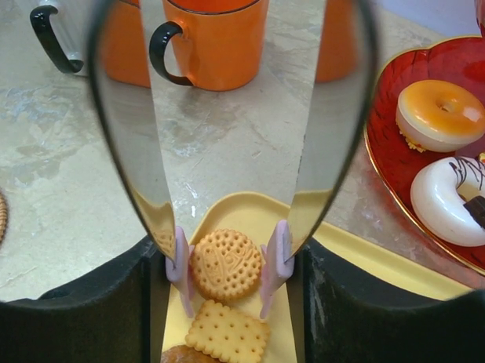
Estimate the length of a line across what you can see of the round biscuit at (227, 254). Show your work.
Real size ≈ 5.0 cm
Edge pixels: (218, 301), (233, 230)
Size in the image = √((233 - 218)² + (301 - 230)²) = 73 px
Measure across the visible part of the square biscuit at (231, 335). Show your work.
Real size ≈ 4.8 cm
Edge pixels: (193, 319), (264, 350)
Size in the image = √((264 - 193)² + (350 - 319)²) = 77 px
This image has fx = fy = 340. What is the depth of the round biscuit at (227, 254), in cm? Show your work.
Distance from the camera = focal length · real size / size in the image = 340 · 5.0 / 73 = 23.3 cm
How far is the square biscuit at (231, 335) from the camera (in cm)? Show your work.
Distance from the camera = focal length · real size / size in the image = 340 · 4.8 / 77 = 21.2 cm
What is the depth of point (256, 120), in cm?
30.9
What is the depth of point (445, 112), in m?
0.268
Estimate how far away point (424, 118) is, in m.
0.268
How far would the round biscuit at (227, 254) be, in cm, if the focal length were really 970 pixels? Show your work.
Distance from the camera = focal length · real size / size in the image = 970 · 5.0 / 73 = 66.4 cm
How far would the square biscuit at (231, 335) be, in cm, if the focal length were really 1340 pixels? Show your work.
Distance from the camera = focal length · real size / size in the image = 1340 · 4.8 / 77 = 83.5 cm
